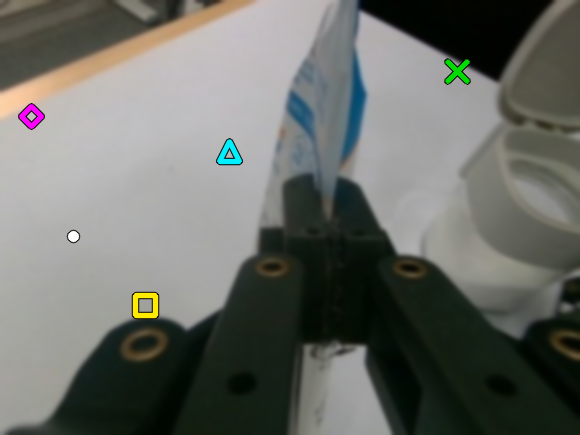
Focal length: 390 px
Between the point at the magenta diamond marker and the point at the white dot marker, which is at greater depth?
The point at the magenta diamond marker.

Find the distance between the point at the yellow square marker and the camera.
23.9 centimeters.

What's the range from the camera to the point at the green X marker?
45.8 centimeters.

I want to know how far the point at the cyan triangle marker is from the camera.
32.4 centimeters.

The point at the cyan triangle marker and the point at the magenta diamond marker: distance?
16.0 centimeters.

